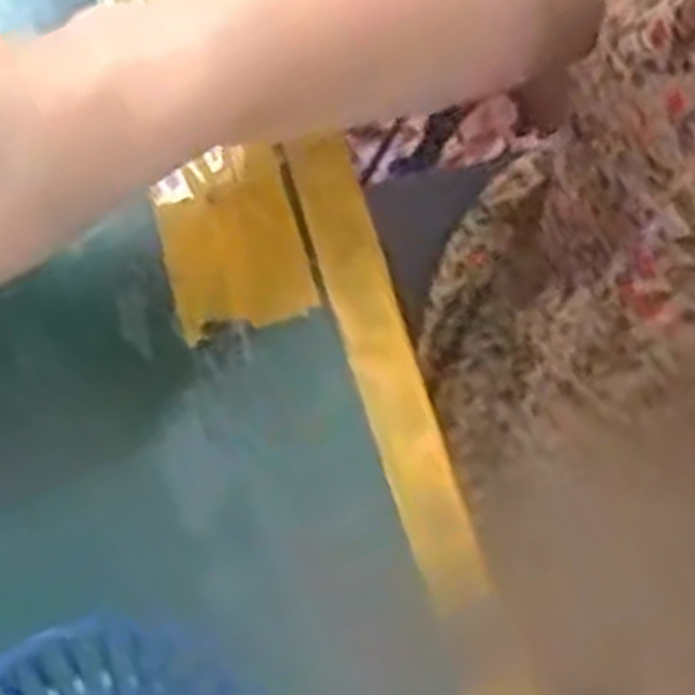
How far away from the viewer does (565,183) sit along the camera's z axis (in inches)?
15.06

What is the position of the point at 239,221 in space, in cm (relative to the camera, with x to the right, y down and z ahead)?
(-3.6, -4.2, 41.9)

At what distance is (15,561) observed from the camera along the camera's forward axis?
1.198ft

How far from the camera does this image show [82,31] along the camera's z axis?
0.339m

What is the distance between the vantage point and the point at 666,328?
325 millimetres

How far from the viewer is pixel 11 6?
44.1cm

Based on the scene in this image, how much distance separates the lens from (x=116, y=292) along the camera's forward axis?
389 mm

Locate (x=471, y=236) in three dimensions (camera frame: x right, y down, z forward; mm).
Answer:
(53, -49, 551)

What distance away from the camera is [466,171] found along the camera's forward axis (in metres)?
0.603

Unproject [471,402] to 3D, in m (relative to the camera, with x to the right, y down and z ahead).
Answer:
(0.045, 0.019, 0.471)

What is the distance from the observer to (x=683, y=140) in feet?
0.990

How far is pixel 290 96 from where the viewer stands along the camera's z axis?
1.178 ft
